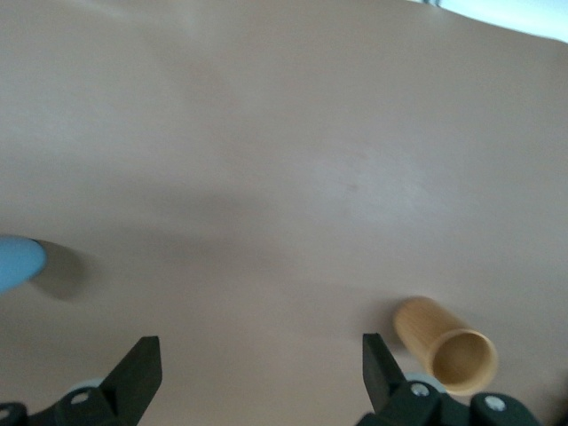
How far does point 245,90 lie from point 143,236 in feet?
0.864

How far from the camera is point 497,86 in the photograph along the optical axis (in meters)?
0.494

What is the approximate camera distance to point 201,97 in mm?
494

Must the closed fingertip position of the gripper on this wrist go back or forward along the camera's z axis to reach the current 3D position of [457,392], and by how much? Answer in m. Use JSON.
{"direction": "forward", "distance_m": 0.244}

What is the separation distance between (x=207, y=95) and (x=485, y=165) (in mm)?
420

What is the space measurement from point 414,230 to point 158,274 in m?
0.390

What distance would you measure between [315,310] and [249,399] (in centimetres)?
17.8

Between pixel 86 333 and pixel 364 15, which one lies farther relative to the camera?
pixel 86 333

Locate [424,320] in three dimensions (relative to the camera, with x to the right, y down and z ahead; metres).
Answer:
(0.184, 0.142, 0.454)

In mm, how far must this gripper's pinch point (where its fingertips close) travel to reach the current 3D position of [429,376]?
355

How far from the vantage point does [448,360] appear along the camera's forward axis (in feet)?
1.505

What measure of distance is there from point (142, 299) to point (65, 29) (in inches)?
15.95

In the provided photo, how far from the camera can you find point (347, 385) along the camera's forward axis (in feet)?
1.755

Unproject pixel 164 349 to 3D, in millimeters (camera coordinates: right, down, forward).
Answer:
(-188, 209, 529)

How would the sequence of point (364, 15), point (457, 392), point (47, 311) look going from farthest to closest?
1. point (47, 311)
2. point (364, 15)
3. point (457, 392)

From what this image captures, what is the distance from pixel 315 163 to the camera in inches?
19.85

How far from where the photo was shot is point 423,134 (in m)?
0.500

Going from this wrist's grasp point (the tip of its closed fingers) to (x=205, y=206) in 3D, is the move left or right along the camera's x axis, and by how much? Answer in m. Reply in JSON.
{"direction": "left", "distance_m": 0.109}

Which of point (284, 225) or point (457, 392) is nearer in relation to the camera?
point (457, 392)

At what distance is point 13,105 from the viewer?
49.1cm

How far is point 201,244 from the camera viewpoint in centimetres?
51.4

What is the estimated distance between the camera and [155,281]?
519mm

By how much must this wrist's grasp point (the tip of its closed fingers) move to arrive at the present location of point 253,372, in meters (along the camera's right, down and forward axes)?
(-0.040, 0.186, 0.369)

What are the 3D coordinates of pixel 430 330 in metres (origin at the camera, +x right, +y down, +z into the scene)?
(0.182, 0.146, 0.429)

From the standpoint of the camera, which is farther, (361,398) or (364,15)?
(361,398)

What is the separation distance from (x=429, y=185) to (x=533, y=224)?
0.170 m

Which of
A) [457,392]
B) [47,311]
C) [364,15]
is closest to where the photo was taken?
[457,392]
